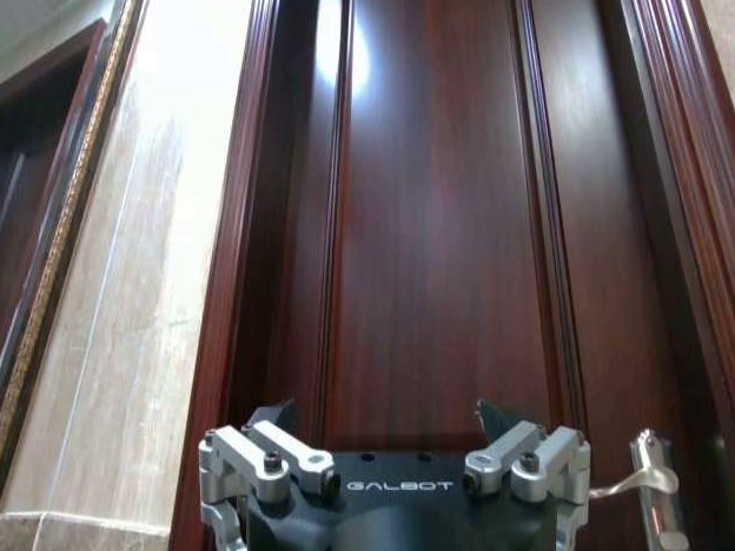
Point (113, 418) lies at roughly 77 centimetres from the camera.
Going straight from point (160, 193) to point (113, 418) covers 41 centimetres.
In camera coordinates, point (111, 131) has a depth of 98 centimetres.
